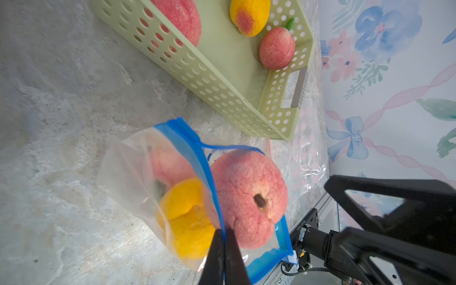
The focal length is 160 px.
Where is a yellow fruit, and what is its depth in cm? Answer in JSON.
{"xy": [249, 12], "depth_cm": 25.2}
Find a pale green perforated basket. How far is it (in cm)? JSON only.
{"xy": [224, 89], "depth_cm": 18.7}
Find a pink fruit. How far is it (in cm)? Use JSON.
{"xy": [252, 192], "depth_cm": 9.4}
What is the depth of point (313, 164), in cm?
49.6
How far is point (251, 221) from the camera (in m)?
0.089
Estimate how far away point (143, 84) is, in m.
0.193
